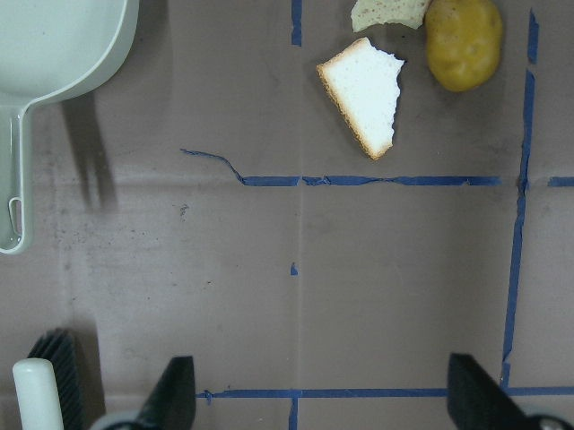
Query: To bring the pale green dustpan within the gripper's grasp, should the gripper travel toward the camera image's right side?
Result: no
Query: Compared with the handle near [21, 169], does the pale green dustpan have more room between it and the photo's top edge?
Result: no
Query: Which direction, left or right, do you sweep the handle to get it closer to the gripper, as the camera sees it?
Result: right
